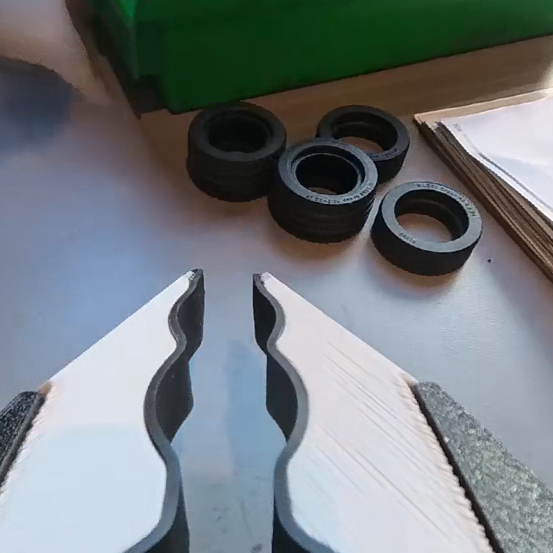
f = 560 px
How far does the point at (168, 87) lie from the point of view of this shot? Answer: about 27.5 centimeters
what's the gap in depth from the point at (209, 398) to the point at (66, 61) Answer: about 12.3 centimeters
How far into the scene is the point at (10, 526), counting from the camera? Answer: about 6.5 centimeters
